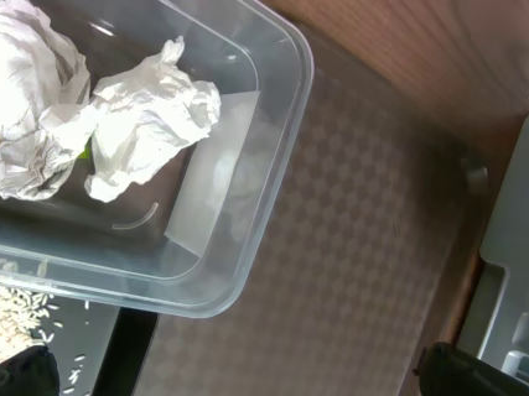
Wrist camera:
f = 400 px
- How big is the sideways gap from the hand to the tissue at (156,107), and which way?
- 3.6 centimeters left, roughly.
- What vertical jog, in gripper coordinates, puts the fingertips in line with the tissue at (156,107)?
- Go 3.9 centimeters up.
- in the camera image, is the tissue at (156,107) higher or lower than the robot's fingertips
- The tissue at (156,107) is higher in the camera image.
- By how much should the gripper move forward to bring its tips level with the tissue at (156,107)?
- That'd be 11.8 centimeters.
